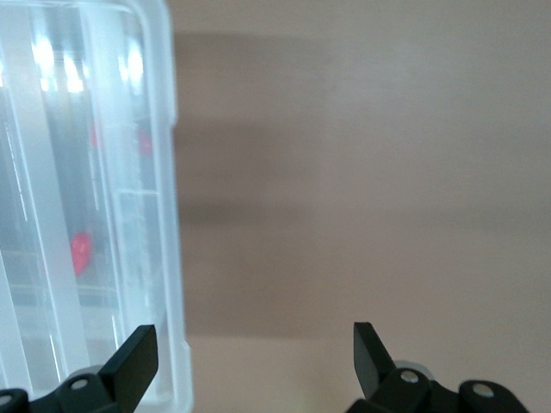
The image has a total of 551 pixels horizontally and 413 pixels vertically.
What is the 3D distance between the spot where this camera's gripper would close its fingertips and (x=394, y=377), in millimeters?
77

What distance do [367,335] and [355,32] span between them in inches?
14.22

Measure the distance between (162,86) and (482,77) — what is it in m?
0.367

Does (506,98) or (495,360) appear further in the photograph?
(495,360)

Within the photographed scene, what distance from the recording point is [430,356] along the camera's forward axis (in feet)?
1.717

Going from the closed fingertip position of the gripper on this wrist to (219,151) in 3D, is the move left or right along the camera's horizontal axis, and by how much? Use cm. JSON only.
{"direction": "left", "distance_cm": 6.3}

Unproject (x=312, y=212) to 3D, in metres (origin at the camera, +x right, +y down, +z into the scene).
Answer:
(0.048, 0.006, 0.452)

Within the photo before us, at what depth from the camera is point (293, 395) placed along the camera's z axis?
0.552m

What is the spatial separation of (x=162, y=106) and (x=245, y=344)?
1.273 feet

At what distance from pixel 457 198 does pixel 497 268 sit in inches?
5.02

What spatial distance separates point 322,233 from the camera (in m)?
0.461

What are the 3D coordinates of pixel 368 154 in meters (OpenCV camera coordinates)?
(0.116, -0.069, 0.427)

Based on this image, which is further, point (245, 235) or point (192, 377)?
point (192, 377)

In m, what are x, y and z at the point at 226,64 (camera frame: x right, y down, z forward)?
(-0.061, -0.171, 0.395)

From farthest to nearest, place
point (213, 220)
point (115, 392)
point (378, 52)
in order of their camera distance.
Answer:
1. point (213, 220)
2. point (378, 52)
3. point (115, 392)

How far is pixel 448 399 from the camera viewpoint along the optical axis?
0.099 metres

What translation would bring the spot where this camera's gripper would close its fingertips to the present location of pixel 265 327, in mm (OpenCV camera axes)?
(-8, 124, 346)

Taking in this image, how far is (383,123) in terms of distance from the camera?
41.5 centimetres

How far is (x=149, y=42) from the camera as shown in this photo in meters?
0.257

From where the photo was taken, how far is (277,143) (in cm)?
42.4

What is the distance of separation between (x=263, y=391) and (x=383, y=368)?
19.96 inches

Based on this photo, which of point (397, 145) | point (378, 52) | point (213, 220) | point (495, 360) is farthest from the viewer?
point (495, 360)

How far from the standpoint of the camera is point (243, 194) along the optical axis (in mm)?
445

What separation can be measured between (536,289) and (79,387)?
1.925ft

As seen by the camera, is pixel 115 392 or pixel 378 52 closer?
pixel 115 392

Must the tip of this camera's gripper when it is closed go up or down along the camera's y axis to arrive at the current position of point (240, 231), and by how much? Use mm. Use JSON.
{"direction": "up", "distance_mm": 27}

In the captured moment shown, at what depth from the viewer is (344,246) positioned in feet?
1.531
